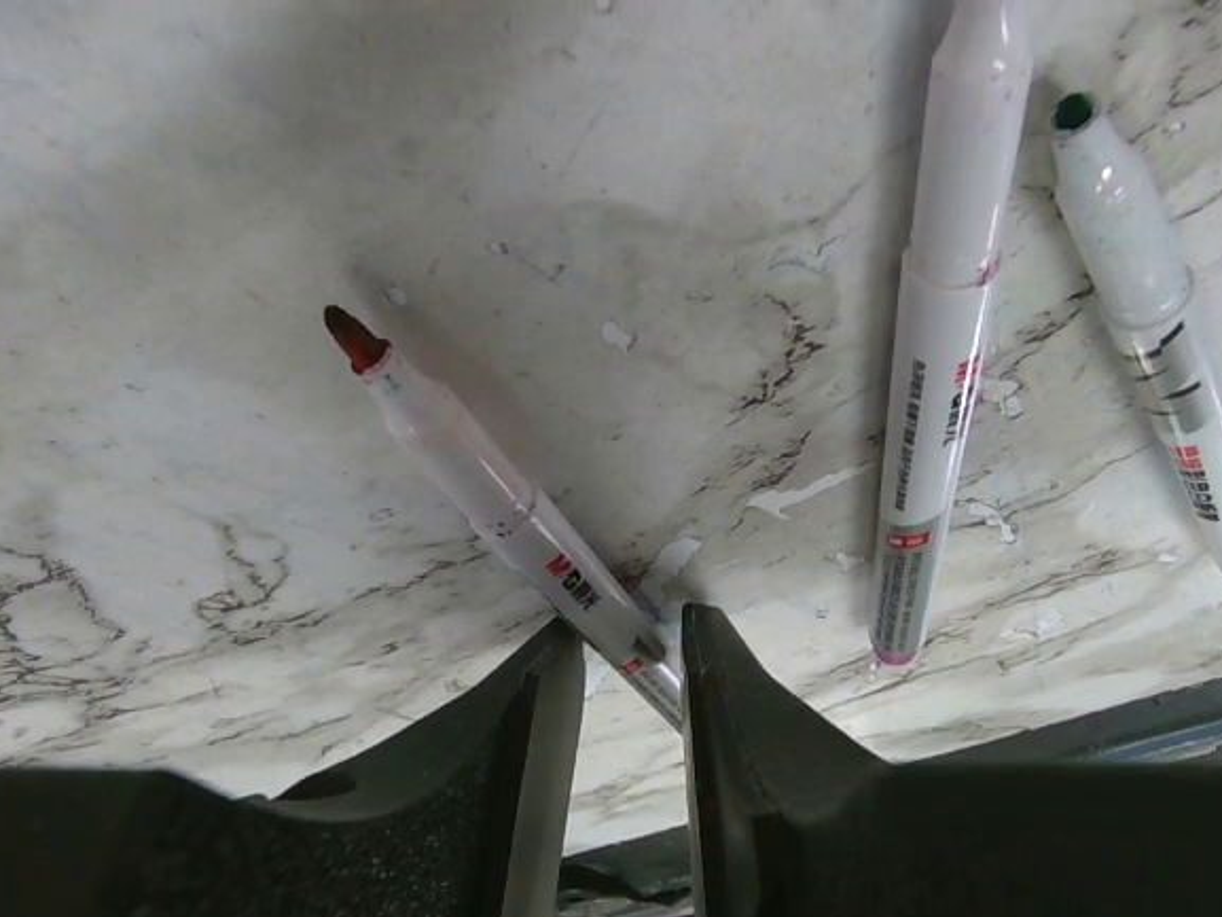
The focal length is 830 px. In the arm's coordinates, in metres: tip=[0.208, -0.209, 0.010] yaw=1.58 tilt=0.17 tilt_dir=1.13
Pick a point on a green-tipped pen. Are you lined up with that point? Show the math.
Green-tipped pen: at (1148, 295)
Going straight down, the gripper lands at: (628, 622)
Gap right in the picture ≈ 0.057 m
Gap up in the picture ≈ 0.074 m
Picture right, in the arm's axes = (cos(yaw), sin(yaw)) = (cos(1.58), sin(1.58)) = (-0.009, 1.000)
Picture up, in the arm's axes = (-sin(yaw), cos(yaw)) = (-1.000, -0.009)
Move = gap right · picture right + gap up · picture up = 0.057 · (-0.009, 1.000) + 0.074 · (-1.000, -0.009) = (-0.075, 0.056) m
New position = tip + move = (0.208, -0.209) + (-0.075, 0.056) = (0.133, -0.153) m
Distance to move = √((-0.075)² + 0.056²) = 0.094 m
Lined up (within 0.02 m)? 0.094 ≥ 0.02, so no
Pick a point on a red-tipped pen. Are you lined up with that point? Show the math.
Red-tipped pen: at (462, 456)
Going straight down, the gripper lands at: (628, 622)
Gap right in the picture ≈ -0.018 m
Gap up in the picture ≈ 0.056 m
Picture right, in the arm's axes = (cos(yaw), sin(yaw)) = (cos(1.58), sin(1.58)) = (-0.009, 1.000)
Picture up, in the arm's axes = (-sin(yaw), cos(yaw)) = (-1.000, -0.009)
Move = gap right · picture right + gap up · picture up = -0.018 · (-0.009, 1.000) + 0.056 · (-1.000, -0.009) = (-0.056, -0.019) m
New position = tip + move = (0.208, -0.209) + (-0.056, -0.019) = (0.152, -0.228) m
Distance to move = √((-0.056)² + (-0.019)²) = 0.059 m
Lined up (within 0.02 m)? 0.059 ≥ 0.02, so no
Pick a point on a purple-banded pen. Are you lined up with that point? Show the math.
Purple-banded pen: at (941, 342)
Going straight down, the gripper lands at: (628, 622)
Gap right in the picture ≈ 0.035 m
Gap up in the picture ≈ 0.072 m
Picture right, in the arm's axes = (cos(yaw), sin(yaw)) = (cos(1.58), sin(1.58)) = (-0.009, 1.000)
Picture up, in the arm's axes = (-sin(yaw), cos(yaw)) = (-1.000, -0.009)
Move = gap right · picture right + gap up · picture up = 0.035 · (-0.009, 1.000) + 0.072 · (-1.000, -0.009) = (-0.072, 0.034) m
New position = tip + move = (0.208, -0.209) + (-0.072, 0.034) = (0.136, -0.175) m
Distance to move = √((-0.072)² + 0.034²) = 0.080 m
Lined up (within 0.02 m)? 0.080 ≥ 0.02, so no
